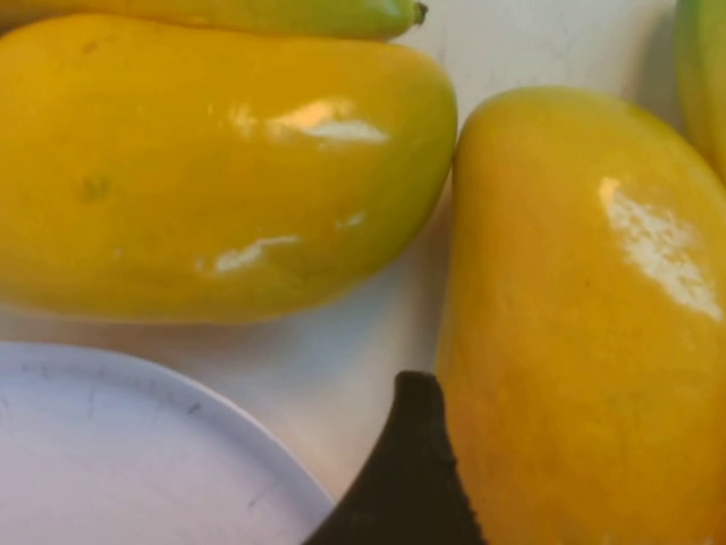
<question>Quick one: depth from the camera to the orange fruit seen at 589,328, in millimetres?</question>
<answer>Its depth is about 125 mm.</answer>
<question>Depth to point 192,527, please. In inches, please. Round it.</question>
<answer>8 in or so.</answer>
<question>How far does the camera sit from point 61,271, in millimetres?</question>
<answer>141 mm or so.</answer>
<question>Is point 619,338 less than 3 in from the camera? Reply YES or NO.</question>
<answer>NO</answer>
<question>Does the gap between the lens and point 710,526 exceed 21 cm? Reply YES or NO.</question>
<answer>NO</answer>
